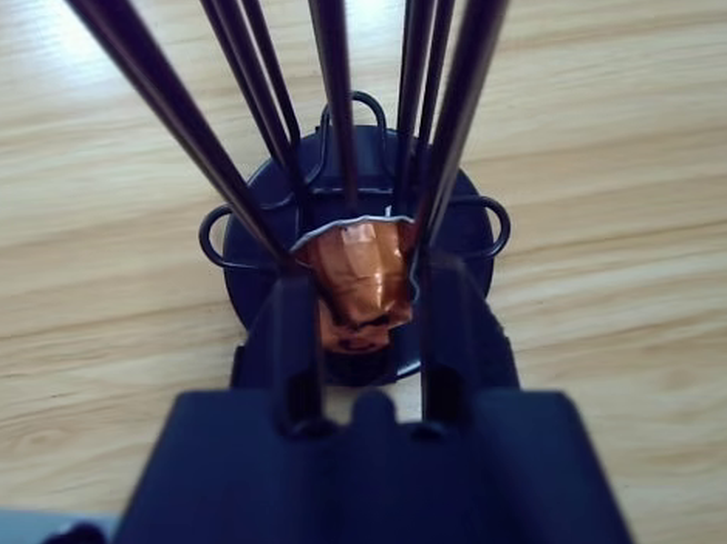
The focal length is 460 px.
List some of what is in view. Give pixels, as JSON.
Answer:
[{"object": "copper capsule", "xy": [361, 278]}]

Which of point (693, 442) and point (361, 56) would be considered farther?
point (361, 56)

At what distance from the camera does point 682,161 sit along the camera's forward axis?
0.20 metres

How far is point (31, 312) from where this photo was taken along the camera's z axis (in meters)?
0.19

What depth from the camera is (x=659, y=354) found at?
184 millimetres

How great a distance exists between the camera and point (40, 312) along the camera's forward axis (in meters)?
0.19

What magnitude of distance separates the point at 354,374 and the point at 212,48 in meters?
0.17

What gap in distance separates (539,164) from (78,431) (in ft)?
0.73

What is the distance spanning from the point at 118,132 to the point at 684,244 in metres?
0.25

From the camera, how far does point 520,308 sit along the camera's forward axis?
7.44 inches

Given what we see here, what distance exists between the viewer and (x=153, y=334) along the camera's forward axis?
18.9 cm

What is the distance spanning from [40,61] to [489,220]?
8.67 inches

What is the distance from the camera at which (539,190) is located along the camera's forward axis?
0.659 feet

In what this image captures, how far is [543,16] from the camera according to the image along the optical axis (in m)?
0.22

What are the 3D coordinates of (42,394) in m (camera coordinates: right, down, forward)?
(-0.129, 0.050, 0.185)

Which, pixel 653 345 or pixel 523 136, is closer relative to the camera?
pixel 653 345

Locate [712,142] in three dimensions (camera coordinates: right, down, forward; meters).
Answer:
(0.157, -0.058, 0.205)

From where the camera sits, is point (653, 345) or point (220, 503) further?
point (653, 345)
